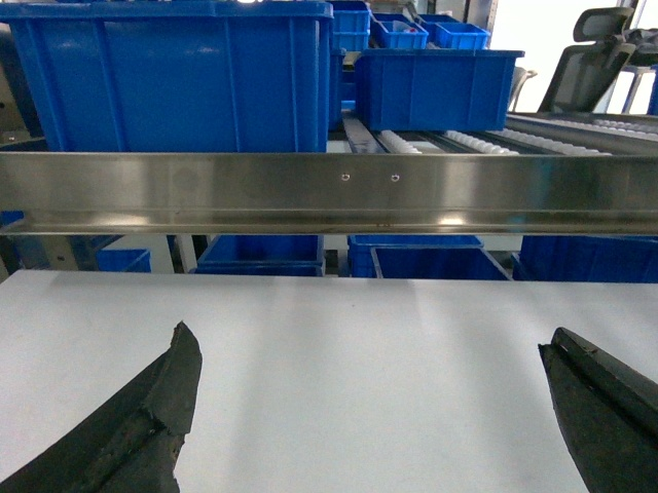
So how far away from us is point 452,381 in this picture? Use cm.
42.9 cm
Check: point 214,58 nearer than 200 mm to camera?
no
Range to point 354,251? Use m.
1.316 m
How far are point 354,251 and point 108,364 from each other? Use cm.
93.2 cm
